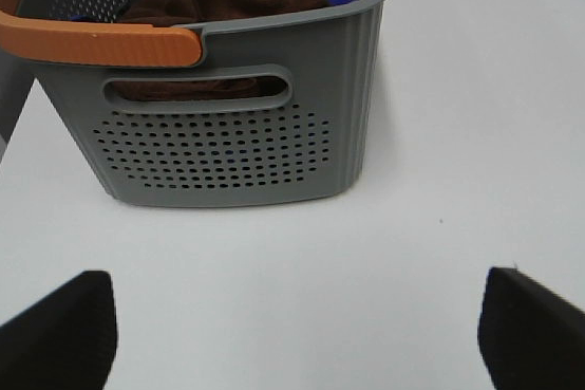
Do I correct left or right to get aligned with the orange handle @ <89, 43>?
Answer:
left
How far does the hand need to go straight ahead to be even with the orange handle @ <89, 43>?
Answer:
20.6 cm
